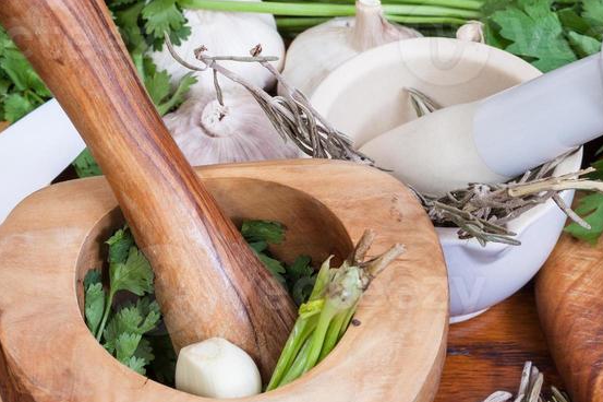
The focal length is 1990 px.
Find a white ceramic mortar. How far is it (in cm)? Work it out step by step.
Position in the image: (447, 82)
Opposite edges: (388, 43), (523, 283)
Apparent size = sqrt((523 - 388)**2 + (283 - 43)**2) = 275 px
Real size ~ 9.4 cm
Depth = focal length * real size / apparent size = 1990 * 9.4 / 275 = 68.0 cm
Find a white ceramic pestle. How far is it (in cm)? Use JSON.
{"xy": [539, 116], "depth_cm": 61.7}
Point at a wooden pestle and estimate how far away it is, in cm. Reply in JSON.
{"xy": [132, 146], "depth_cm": 59.0}
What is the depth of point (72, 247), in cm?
59.9
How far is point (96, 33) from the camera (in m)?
0.579
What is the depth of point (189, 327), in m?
0.606
